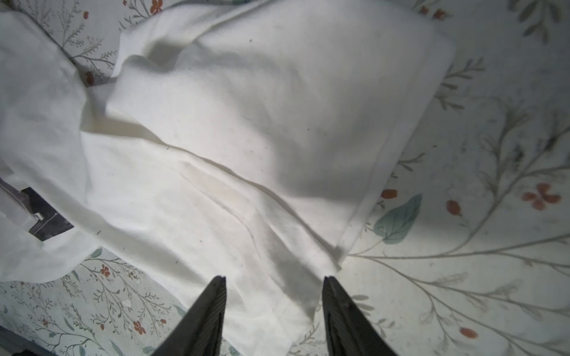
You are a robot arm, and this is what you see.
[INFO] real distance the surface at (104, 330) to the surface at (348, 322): 13.9 inches
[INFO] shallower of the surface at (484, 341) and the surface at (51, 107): the surface at (484, 341)
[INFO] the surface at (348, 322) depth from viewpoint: 2.5 inches
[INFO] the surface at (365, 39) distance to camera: 4.0 inches
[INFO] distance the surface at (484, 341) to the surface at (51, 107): 15.0 inches
